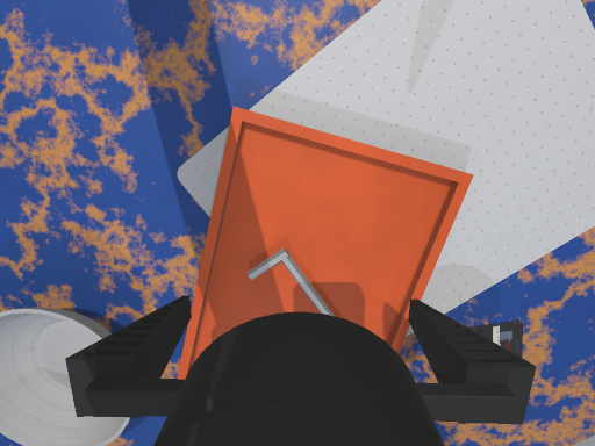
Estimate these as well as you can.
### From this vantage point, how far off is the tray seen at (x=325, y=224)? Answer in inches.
8.9 in

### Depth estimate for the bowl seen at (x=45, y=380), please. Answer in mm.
267 mm

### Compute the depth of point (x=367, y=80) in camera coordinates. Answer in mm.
203 mm

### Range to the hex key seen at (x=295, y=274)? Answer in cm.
22.9 cm

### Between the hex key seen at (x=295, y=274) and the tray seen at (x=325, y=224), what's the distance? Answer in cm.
4.1 cm

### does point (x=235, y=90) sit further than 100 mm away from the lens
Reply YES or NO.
YES

